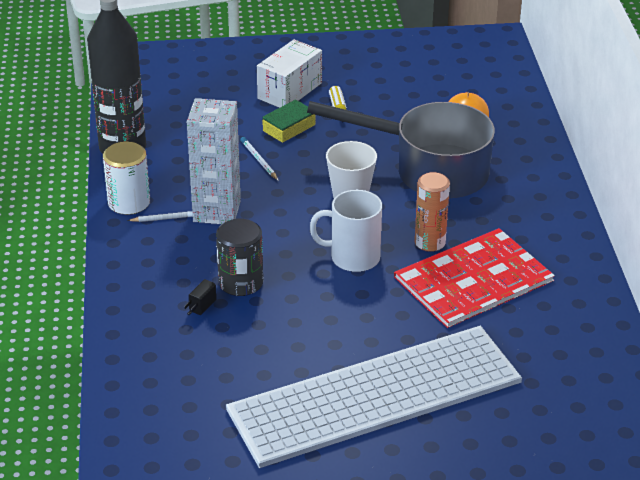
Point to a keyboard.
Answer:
[370, 395]

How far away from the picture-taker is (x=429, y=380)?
2.25m

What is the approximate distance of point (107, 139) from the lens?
8.886 feet

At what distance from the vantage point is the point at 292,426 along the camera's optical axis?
7.143ft

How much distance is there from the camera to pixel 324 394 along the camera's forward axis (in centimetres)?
223.3

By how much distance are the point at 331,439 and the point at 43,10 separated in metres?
2.84

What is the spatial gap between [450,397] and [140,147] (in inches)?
28.66

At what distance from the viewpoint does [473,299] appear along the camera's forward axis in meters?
2.41

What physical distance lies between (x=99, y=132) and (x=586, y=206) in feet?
2.92

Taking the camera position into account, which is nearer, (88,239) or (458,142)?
(88,239)

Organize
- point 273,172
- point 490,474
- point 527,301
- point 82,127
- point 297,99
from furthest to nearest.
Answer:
point 82,127
point 297,99
point 273,172
point 527,301
point 490,474

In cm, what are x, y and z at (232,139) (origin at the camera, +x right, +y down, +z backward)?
(-14.7, -16.9, -248.6)

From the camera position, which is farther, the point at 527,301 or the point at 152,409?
the point at 527,301

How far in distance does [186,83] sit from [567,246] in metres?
0.85

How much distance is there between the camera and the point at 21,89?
14.139 feet

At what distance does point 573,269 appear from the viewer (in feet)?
8.16

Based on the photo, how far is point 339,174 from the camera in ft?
8.43

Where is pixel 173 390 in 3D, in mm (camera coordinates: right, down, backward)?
(-223, 229, -2259)

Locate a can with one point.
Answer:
(240, 257)
